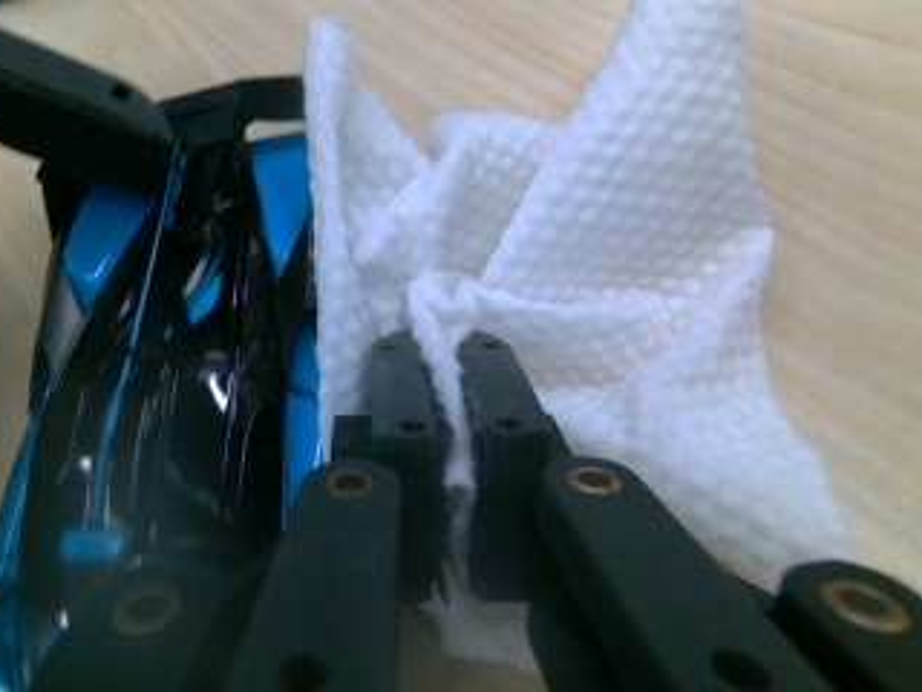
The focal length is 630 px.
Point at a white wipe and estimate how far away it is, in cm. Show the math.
Position in the image: (571, 237)
Opposite edges: (320, 318), (760, 290)
Size in pixels = sqrt((760 - 320)^2 + (318 - 290)^2) = 441 px
Real size ≈ 6.6 cm
Distance = focal length * real size / size in pixels = 630 * 6.6 / 441 = 9.4 cm
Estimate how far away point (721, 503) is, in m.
0.081
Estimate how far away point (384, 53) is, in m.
0.164
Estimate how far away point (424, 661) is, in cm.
8.9
